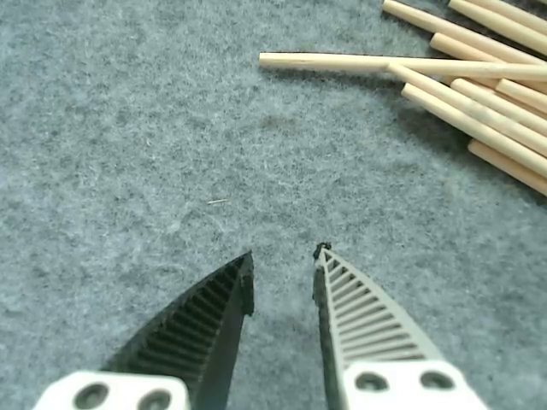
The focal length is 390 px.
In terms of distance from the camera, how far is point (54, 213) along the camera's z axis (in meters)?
0.149

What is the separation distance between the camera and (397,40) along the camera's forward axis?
0.154 m

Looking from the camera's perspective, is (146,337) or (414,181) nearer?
(146,337)

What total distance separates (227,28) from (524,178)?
0.126 metres

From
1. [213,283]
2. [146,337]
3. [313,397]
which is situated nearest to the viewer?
[146,337]

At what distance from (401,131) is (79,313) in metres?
0.138

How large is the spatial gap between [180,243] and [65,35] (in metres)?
0.102

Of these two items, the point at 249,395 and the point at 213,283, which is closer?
the point at 213,283

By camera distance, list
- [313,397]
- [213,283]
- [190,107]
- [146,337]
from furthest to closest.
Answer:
[190,107] > [313,397] > [213,283] > [146,337]

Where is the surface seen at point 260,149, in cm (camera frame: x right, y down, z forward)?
(-0.5, -2.2, 14.9)

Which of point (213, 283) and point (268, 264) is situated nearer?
point (213, 283)

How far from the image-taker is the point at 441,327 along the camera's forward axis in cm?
13.5

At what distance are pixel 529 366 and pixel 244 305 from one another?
100mm

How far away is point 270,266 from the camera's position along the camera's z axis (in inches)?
5.56

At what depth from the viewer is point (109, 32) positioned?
161mm

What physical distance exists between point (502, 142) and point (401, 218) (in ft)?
0.147

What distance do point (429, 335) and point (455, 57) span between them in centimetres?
10.5

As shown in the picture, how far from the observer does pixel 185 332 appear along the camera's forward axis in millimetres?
91

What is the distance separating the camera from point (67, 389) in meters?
0.072

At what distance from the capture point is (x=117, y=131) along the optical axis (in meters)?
0.153

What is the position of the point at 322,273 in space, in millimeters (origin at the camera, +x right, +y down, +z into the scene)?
(13, 18, 104)

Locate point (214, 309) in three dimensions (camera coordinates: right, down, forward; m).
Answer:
(-0.015, 0.027, 0.100)

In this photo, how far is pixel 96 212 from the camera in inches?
5.84
